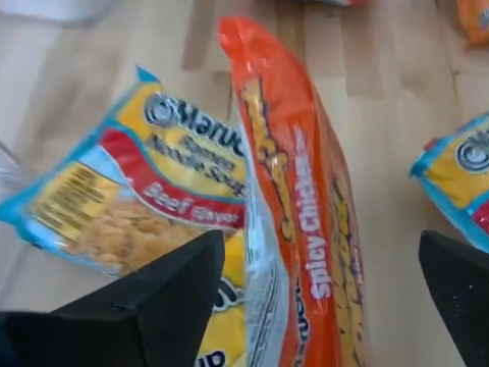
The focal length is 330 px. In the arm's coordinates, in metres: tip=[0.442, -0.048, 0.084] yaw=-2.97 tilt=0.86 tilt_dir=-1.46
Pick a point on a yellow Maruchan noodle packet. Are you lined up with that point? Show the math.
Yellow Maruchan noodle packet: pixel (144, 189)
Going straight down, the gripper lands at: (301, 296)
Error right in the image ≈ -0.090 m
Error up in the image ≈ 0.052 m
Image right, in the arm's axes = (cos(yaw), sin(yaw)) = (cos(-2.97), sin(-2.97)) = (-0.985, -0.171)
Image up, in the arm's axes = (-sin(yaw), cos(yaw)) = (0.171, -0.985)
Move = error right * image right + error up * image up = -0.090 * (-0.985, -0.171) + 0.052 * (0.171, -0.985) = (0.098, -0.036) m
New position = tip + move = (0.442, -0.048) + (0.098, -0.036) = (0.540, -0.084) m
Length of the move = sqrt(0.098^2 + (-0.036)^2) = 0.104 m
Lined up (within 0.02 m)? 0.104 >= 0.02, so no
